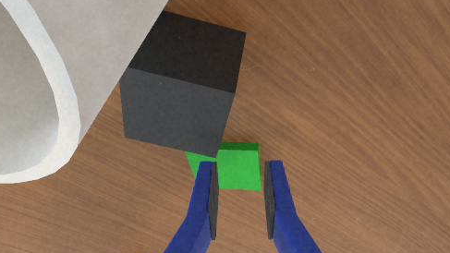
What is the current distance between the fingertips and the mug? Tell me briefly.

10.6 centimeters away.

Out of the tile @ column 234, row 165 and the cube @ column 182, row 84, which is closer to the end effector? Tell me briefly.

The cube is the nearer one.

What forward distance along the gripper's pointing direction separates the fingertips from the spot at pixel column 249, row 217? Tell me briefly.

8.2 centimeters ahead.

Estimate how far the spot at pixel column 187, row 177 sits to the left or right of the gripper tips. Tell me briefly.

Should be 4.3 centimeters left.

